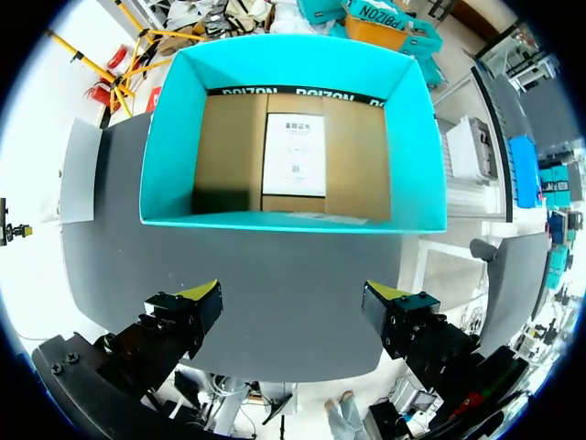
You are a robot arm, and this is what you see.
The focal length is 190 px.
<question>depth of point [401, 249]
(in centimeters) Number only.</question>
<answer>35.2</answer>
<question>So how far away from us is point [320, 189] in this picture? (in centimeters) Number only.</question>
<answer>34.5</answer>
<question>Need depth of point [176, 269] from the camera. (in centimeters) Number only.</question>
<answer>34.7</answer>
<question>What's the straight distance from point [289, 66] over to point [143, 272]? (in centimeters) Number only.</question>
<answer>53.5</answer>
